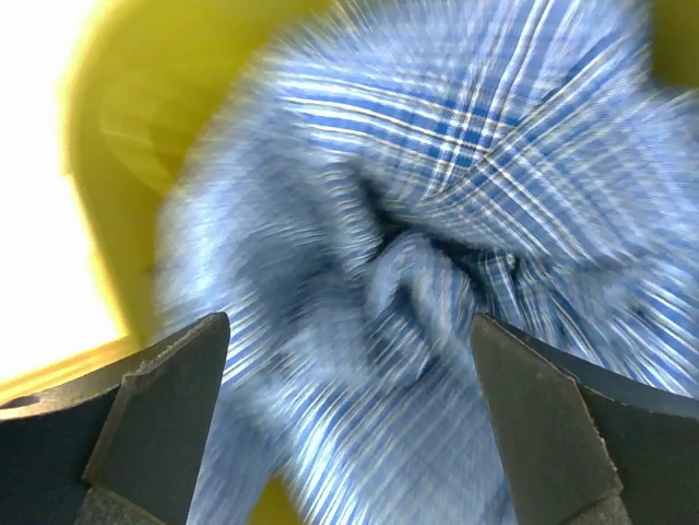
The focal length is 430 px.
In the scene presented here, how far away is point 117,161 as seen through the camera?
0.222 metres

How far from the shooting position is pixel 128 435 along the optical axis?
84 millimetres

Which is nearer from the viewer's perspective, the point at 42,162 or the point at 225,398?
the point at 225,398

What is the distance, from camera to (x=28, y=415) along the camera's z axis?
0.063m

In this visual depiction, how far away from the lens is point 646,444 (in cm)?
6.2

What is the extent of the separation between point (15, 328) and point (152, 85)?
0.991 feet

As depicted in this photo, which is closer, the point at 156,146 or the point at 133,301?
the point at 133,301

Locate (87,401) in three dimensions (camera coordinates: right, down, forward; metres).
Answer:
(-0.047, 0.024, 0.074)

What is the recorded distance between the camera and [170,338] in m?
0.116

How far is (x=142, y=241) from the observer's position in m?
0.217

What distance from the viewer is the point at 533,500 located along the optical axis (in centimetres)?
10.0

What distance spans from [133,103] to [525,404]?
9.51 inches

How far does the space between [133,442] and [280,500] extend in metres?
0.156

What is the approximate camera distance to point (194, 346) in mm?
119

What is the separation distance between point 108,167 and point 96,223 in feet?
0.113

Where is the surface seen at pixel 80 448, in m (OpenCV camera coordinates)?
(-0.045, 0.030, 0.069)

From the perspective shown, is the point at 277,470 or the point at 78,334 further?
the point at 78,334

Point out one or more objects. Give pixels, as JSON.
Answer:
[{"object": "blue checked shirt", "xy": [438, 198]}]
